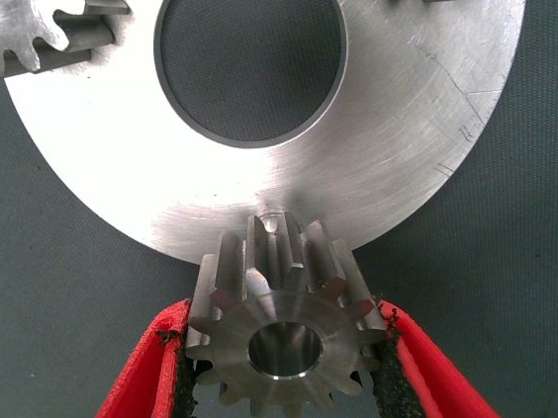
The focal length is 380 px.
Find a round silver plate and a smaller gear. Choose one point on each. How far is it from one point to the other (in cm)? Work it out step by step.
Round silver plate: pixel (410, 107), depth ≈ 10.2 cm
Smaller gear: pixel (284, 319), depth ≈ 7.6 cm
Gap in the image plane ≈ 6.2 cm
Depth gap = 10.2 − 7.6 = 2.6 cm
Straight-line distance = √(gap in the image plane² + depth gap²) = √(6.2² + 2.6²) = 6.7 cm
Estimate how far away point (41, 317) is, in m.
0.15
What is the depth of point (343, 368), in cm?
8.0
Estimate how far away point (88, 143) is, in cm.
11.0
